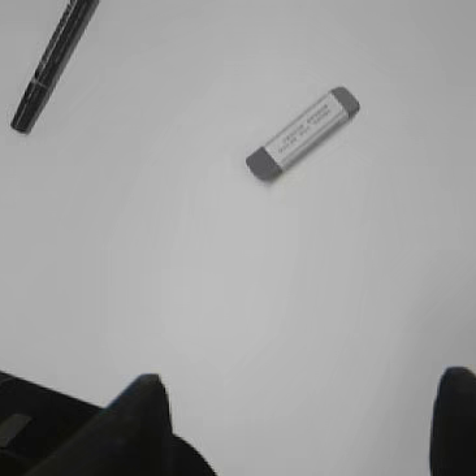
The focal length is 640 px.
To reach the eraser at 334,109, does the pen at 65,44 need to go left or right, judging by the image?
right
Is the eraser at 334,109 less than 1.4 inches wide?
yes
